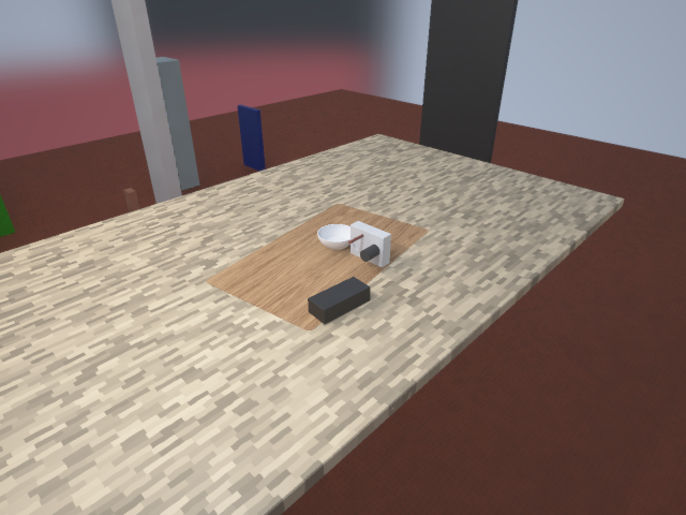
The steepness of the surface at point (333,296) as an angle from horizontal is 0°.
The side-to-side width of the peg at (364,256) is 28 millimeters.
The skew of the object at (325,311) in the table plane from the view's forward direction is 49°.
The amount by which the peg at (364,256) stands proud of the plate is 39 millimeters.
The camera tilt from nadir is 59°.
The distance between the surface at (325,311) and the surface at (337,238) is 343 millimeters.
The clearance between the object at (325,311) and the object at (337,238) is 157 millimeters.
